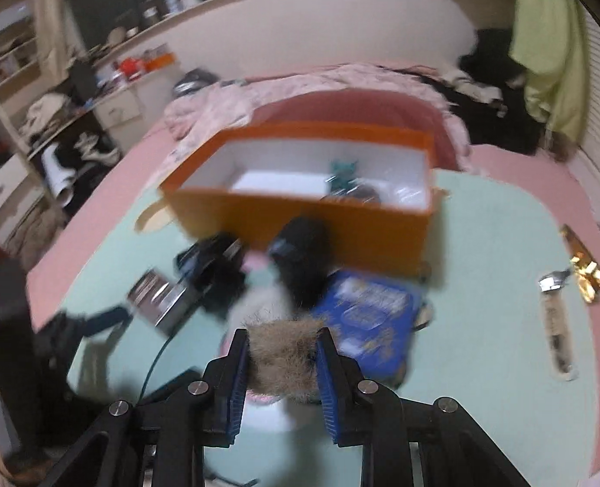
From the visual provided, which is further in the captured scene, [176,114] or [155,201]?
[176,114]

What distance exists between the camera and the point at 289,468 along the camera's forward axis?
12.0cm

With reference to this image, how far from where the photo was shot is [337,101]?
13.86 inches

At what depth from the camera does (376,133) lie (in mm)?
246

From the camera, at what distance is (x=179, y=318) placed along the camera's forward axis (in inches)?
8.02

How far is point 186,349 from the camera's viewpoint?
0.619 feet

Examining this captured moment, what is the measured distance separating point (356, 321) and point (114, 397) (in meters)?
0.212

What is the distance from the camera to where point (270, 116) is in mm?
401

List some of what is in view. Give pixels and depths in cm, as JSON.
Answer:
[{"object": "brown fluffy ball", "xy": [282, 364], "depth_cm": 10.8}]

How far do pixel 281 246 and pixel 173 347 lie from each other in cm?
12.7

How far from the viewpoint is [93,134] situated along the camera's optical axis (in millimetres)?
1216

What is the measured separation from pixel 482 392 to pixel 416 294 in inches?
3.52

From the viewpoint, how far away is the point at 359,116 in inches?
13.00

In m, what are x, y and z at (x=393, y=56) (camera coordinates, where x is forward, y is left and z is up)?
(1.013, -0.467, 0.926)

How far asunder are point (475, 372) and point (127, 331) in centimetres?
29.8

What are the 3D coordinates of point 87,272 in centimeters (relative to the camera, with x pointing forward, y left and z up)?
(27.9, 29.0, -3.3)

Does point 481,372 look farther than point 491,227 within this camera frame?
No

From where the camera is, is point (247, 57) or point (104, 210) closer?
point (104, 210)
